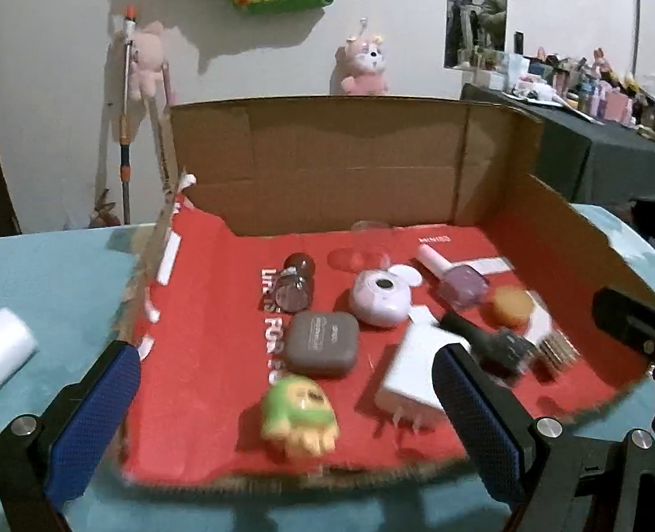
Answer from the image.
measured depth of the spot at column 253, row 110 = 30.0 cm
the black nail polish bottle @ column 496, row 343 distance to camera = 24.0 cm
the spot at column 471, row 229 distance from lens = 40.0 cm
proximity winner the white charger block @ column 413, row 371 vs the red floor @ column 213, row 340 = the white charger block
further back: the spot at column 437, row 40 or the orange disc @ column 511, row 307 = the spot at column 437, row 40
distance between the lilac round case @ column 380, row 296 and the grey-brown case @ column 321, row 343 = 5.6 cm
